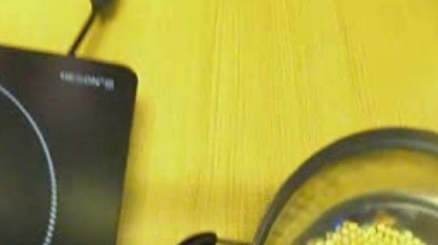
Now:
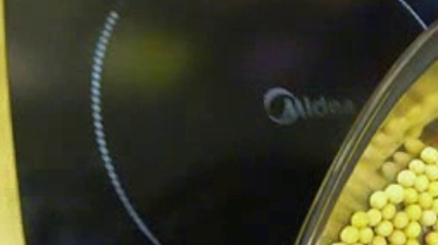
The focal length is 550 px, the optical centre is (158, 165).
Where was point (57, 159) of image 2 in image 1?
out of view
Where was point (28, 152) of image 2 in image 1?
out of view
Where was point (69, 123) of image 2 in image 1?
out of view
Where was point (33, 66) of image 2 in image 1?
out of view
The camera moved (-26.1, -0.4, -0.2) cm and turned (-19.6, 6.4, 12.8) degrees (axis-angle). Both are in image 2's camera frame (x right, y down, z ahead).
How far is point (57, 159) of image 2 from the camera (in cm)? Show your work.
Same point in image 1: out of view, so can't triangulate
Depth ≈ 22.1 cm
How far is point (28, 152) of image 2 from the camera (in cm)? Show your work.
Same point in image 1: out of view, so can't triangulate
Depth ≈ 22.0 cm
